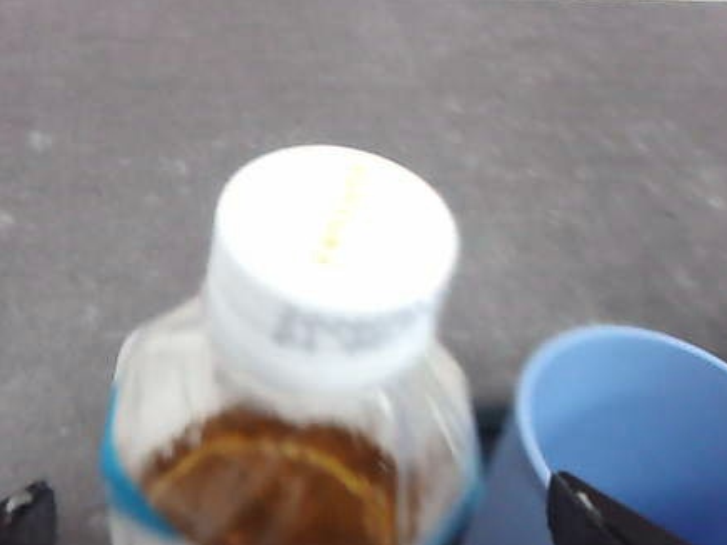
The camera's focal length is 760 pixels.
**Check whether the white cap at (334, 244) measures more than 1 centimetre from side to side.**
yes

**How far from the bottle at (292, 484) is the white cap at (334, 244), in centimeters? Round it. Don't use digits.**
four centimetres

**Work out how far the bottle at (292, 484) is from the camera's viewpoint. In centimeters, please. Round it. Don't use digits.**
twelve centimetres

